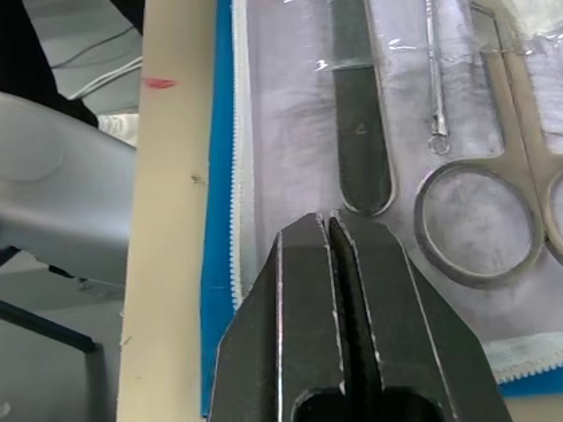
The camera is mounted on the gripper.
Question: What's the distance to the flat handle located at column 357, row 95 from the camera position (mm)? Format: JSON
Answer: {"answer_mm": 116}

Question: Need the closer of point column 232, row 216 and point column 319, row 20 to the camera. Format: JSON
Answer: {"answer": "point column 232, row 216"}

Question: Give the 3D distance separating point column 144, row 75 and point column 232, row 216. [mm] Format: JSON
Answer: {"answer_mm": 49}

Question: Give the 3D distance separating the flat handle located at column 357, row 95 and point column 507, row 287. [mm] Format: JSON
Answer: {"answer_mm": 50}

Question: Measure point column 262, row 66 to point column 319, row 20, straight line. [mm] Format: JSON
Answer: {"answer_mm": 19}

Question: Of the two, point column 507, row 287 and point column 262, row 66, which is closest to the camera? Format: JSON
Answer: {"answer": "point column 507, row 287"}

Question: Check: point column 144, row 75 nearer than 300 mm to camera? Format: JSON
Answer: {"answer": true}

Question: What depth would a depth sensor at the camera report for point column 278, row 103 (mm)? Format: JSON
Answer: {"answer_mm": 118}

